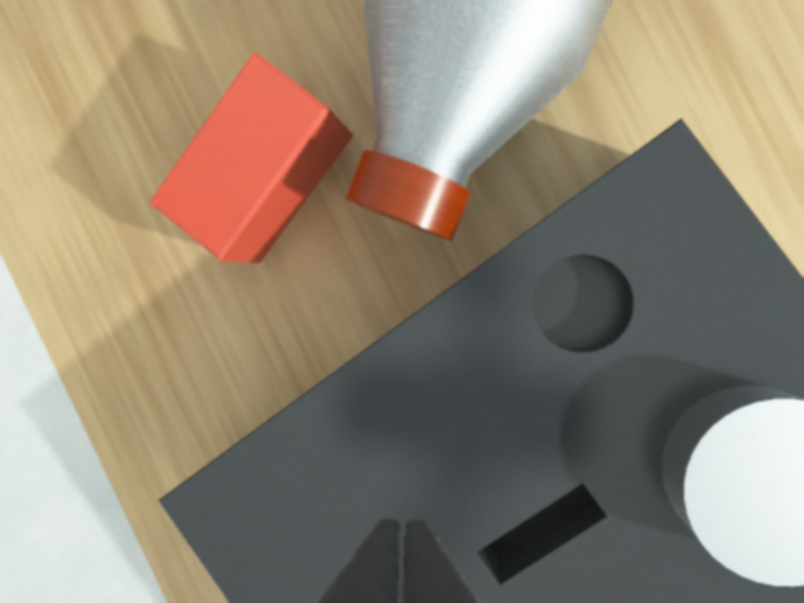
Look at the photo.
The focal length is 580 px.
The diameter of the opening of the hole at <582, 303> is 23 millimetres.
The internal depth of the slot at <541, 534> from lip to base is 13 millimetres.
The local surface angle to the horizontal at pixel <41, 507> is 0 deg.
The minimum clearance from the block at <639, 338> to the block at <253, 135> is 43 millimetres.
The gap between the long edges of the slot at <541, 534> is 10 millimetres.
